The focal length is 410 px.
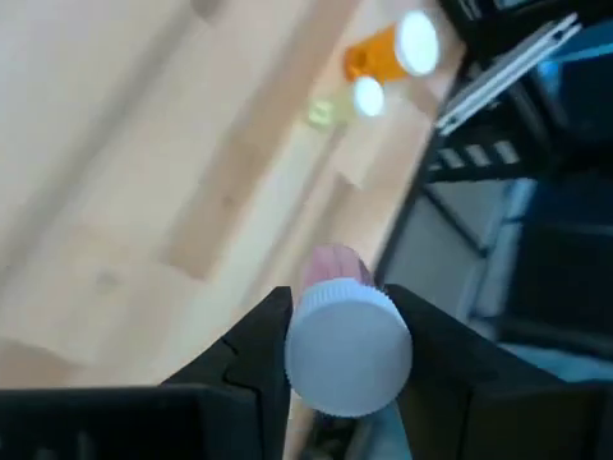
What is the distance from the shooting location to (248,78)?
29.7 cm

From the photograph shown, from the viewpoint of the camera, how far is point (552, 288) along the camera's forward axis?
6.541 ft

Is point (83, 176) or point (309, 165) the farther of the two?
point (309, 165)

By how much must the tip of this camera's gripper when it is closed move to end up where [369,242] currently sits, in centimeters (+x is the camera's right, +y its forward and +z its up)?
(5.0, 27.1, 0.9)

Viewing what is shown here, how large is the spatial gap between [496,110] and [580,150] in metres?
0.146

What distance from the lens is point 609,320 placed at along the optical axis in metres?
1.784

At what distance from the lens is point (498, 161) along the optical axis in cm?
59.4

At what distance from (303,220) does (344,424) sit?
6.31 inches

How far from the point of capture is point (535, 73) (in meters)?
0.521

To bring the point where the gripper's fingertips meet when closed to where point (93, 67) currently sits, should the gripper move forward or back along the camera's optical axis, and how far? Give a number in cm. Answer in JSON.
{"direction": "forward", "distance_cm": 8.5}

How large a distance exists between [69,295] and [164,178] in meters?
0.089

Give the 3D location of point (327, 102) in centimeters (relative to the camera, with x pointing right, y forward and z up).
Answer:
(1.7, 33.3, 10.2)

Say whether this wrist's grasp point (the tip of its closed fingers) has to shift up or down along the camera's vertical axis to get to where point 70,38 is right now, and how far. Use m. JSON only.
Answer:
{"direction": "up", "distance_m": 0.109}

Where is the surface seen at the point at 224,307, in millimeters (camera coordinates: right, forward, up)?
(-58, 291, -55)

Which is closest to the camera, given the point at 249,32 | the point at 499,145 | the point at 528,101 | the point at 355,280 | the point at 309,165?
the point at 355,280

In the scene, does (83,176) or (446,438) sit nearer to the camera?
(446,438)

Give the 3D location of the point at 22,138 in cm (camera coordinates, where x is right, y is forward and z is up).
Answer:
(-12.5, 17.8, 4.0)

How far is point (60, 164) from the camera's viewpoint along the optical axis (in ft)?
0.616

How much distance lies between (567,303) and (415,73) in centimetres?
200.7

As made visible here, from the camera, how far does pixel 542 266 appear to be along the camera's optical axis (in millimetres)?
2073

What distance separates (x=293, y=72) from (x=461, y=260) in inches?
71.84

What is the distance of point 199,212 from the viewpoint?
27.7cm

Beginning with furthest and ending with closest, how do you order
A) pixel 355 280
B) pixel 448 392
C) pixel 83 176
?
pixel 83 176
pixel 355 280
pixel 448 392

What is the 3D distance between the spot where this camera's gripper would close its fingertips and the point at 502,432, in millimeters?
60

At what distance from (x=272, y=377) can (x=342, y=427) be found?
277 millimetres

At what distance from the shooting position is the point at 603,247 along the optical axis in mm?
1938

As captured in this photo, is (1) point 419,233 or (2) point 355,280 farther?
(1) point 419,233
